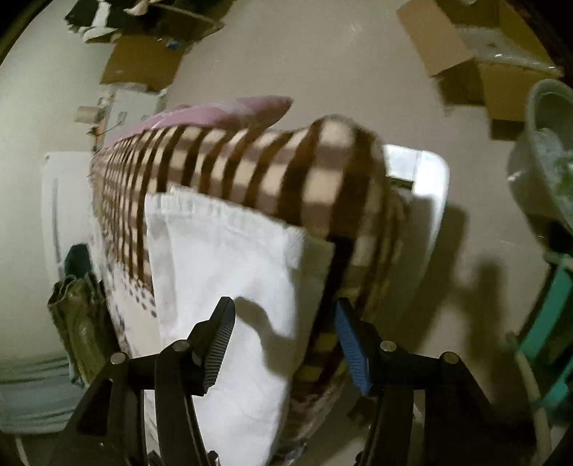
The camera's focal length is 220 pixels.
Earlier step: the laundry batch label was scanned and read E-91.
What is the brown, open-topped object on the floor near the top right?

It is a cardboard box.

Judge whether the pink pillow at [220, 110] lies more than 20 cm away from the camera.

yes

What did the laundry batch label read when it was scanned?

The laundry batch label read E-91.

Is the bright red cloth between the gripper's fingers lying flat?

The cloth by the gripper's fingers is white, not bright red.

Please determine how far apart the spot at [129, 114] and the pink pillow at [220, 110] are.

137.3 cm

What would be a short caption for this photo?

Gripper over cloth on a checked surface

